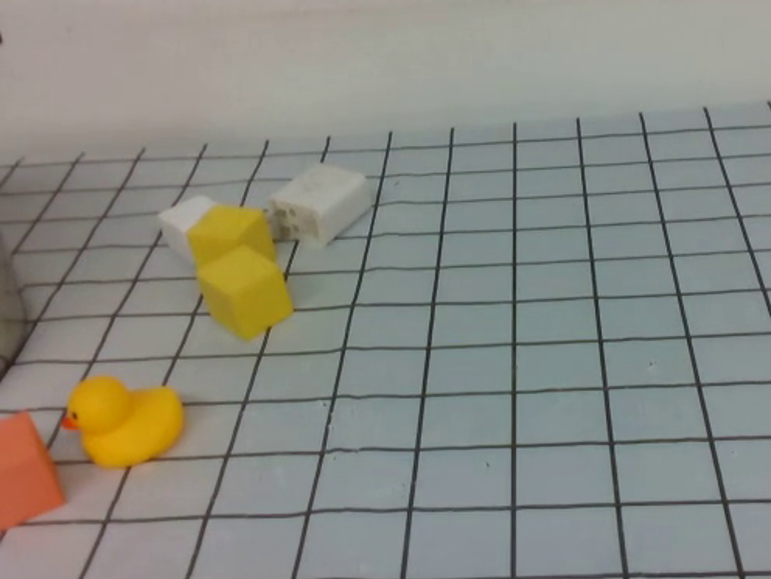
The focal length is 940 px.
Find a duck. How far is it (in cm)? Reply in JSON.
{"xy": [126, 422], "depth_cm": 47.8}
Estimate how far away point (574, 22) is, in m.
0.719
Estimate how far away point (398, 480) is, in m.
0.471
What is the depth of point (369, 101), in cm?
75.7
